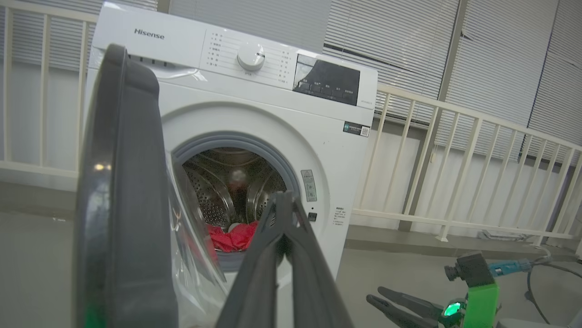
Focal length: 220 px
Find the real distance, not the image one, between pixel (286, 136) and pixel (520, 86).
[a] 2.87 metres
[b] 1.45 metres
[c] 2.04 metres
c

What's the z-distance of pixel (512, 61) from the camera?
[a] 2.73 metres
[b] 0.79 metres
[c] 1.47 metres
[d] 0.43 metres
c

Pixel (286, 136) vs pixel (520, 86): is the first one nearer the camera?
[a] No
[b] Yes
b

distance pixel (377, 50) and pixel (499, 100)
[a] 0.56 metres
[b] 1.00 metres
b

How far into the scene is pixel (453, 181), counting from the camera?
[a] 1.50 metres
[b] 2.74 metres
a

